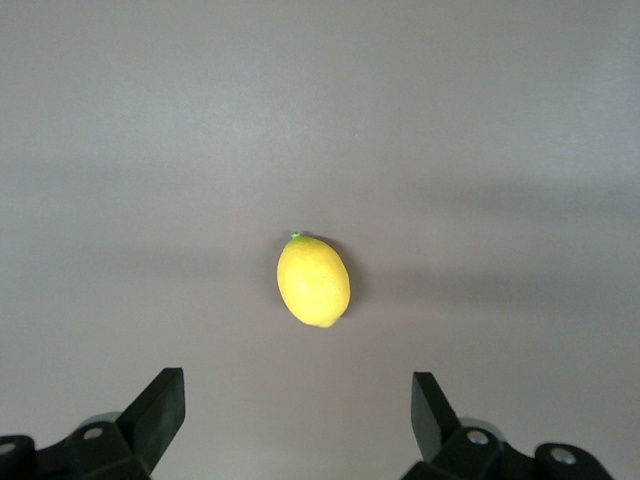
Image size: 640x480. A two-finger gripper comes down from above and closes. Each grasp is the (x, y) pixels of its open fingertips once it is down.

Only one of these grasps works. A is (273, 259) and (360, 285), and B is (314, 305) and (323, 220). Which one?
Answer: A

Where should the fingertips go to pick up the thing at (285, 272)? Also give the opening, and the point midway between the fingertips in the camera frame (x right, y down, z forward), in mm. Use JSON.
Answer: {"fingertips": [[273, 259], [356, 299]], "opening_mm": 90, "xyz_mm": [-8, 34, 378]}

